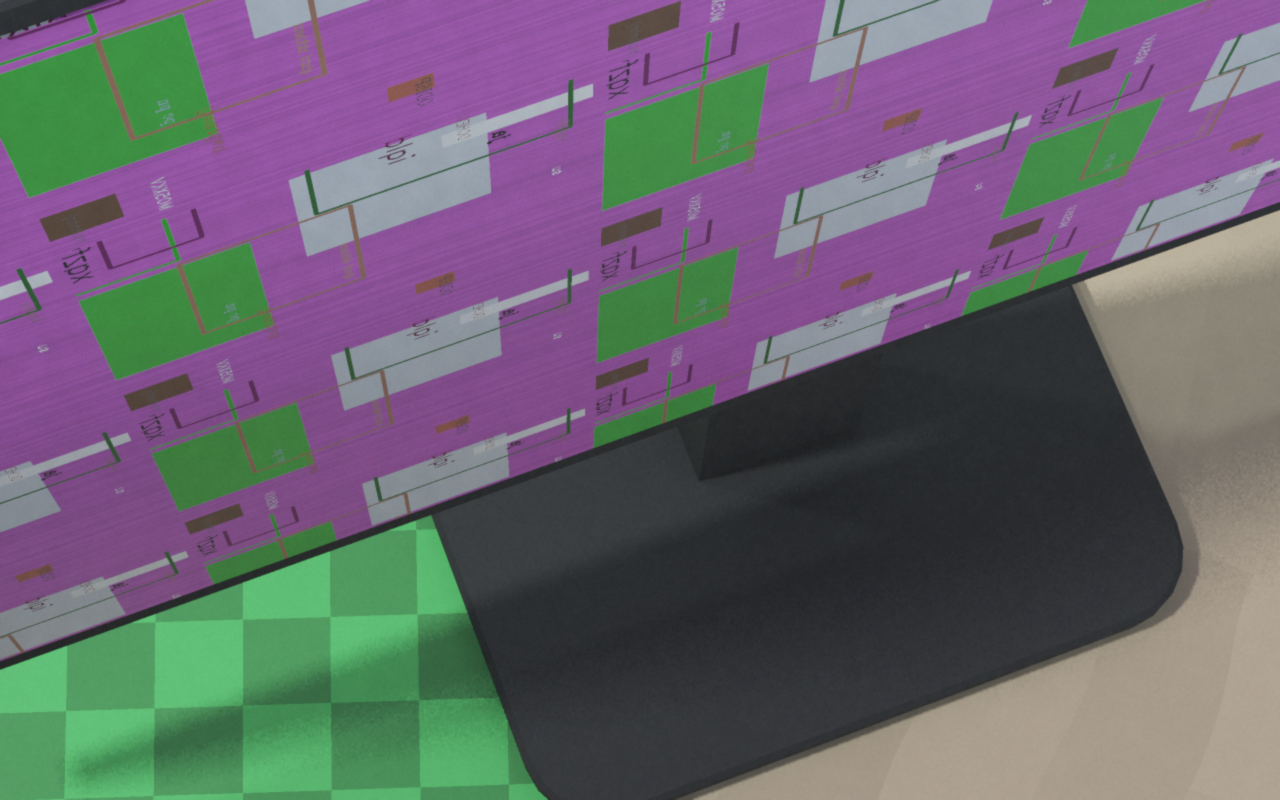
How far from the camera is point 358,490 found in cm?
78.9

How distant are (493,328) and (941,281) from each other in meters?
0.155

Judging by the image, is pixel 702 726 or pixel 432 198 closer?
pixel 432 198

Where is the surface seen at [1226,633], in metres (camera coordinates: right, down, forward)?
(0.186, 0.074, 0.963)

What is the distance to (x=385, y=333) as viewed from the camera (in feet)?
2.228

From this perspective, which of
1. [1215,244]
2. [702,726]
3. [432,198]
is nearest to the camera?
[432,198]

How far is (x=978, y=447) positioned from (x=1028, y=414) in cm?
2.0

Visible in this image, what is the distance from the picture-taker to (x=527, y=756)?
93.4 cm

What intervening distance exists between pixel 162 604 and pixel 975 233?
24.1 cm

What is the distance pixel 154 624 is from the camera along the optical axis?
953 mm

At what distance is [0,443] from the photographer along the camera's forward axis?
0.653m

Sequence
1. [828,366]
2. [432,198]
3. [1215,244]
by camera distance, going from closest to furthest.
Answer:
[432,198]
[828,366]
[1215,244]

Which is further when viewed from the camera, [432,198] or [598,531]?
[598,531]

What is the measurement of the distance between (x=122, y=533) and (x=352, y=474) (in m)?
0.062

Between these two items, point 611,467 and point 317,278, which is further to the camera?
point 611,467

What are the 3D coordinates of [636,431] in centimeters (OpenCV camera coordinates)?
(-0.1, 0.9, 83.6)

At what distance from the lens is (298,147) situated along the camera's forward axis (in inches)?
22.09

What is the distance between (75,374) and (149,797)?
33.5 cm

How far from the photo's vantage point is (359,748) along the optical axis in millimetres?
943

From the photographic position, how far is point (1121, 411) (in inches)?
38.20

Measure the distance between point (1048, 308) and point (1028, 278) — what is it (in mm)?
143

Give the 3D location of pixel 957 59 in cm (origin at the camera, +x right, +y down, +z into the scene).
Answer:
(6.8, -7.3, 65.0)

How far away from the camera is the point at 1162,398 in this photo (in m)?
0.985
